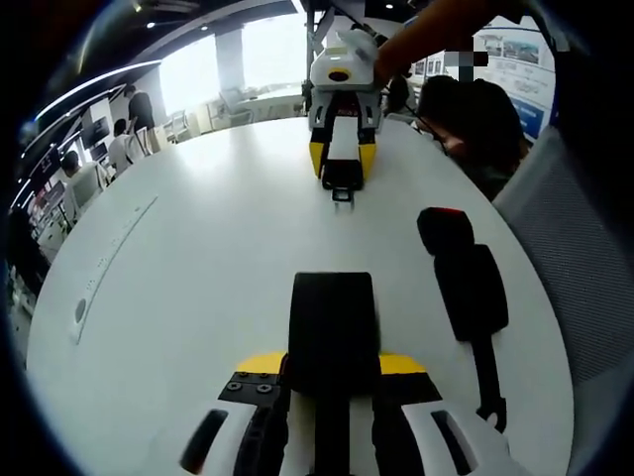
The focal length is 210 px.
| depth at the spot at (170, 157) | 44.9 centimeters. |
| depth reading for the spot at (315, 298) | 11.1 centimeters. |
| range to the spot at (454, 365) | 10.9 centimeters. |
| the spot at (388, 349) z distance from camera | 12.3 centimeters. |
| depth diff the spot at (229, 155) - the spot at (196, 345) | 24.5 centimeters. |
| depth at the spot at (259, 251) | 18.4 centimeters. |
